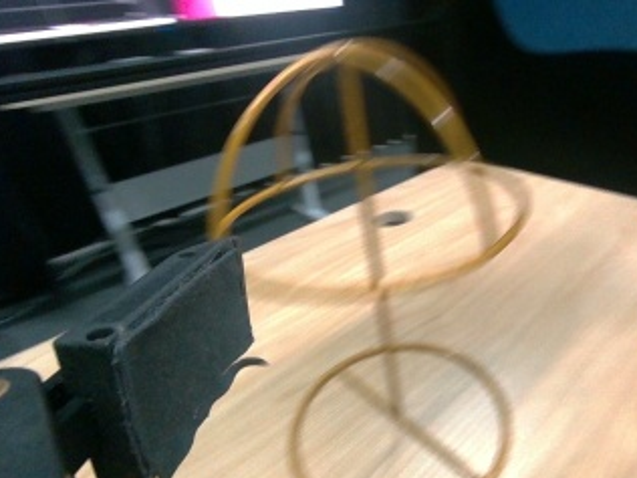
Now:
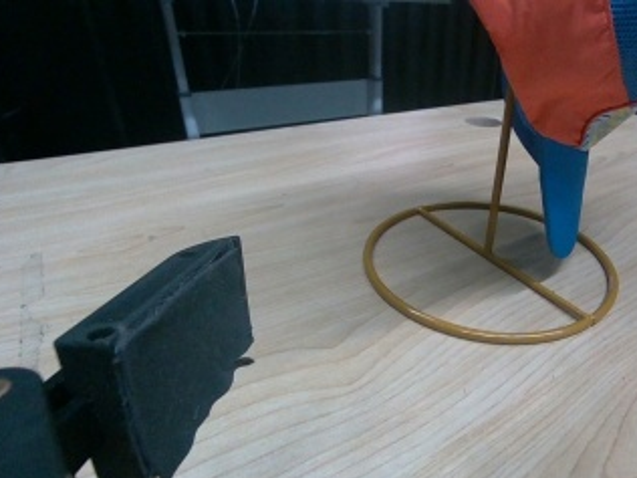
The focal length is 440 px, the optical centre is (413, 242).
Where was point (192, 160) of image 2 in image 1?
hidden
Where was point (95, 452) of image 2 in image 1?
on the gripper
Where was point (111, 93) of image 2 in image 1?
[24, 206]
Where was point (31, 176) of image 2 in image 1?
out of view
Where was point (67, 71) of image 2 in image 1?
out of view
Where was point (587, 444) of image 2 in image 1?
out of view
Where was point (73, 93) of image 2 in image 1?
out of view
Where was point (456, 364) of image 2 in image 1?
out of view
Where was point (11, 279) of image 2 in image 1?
out of view
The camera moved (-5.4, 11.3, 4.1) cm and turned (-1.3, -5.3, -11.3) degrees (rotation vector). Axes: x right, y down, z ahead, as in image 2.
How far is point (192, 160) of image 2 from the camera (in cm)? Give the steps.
Same point in image 1: hidden, so can't triangulate
Estimated depth ≈ 41.9 cm
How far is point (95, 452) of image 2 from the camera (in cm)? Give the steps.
Same point in image 1: it moves with the camera, so can't triangulate
Estimated depth ≈ 6.0 cm
